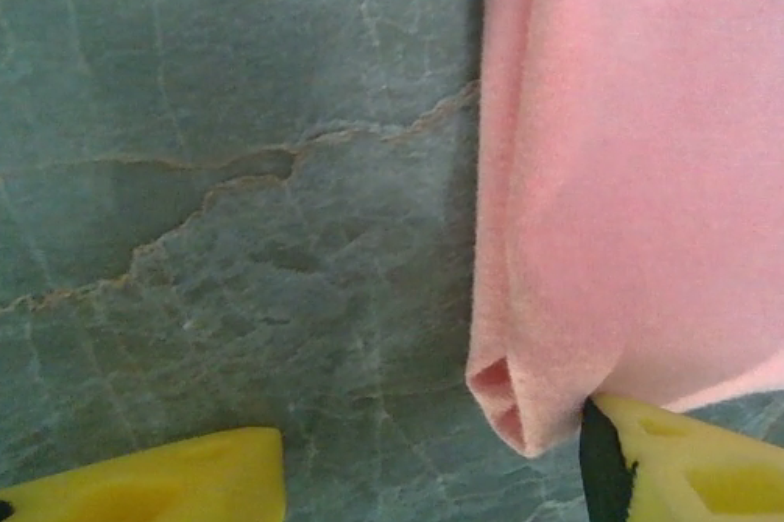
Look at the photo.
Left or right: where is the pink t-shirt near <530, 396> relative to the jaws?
right
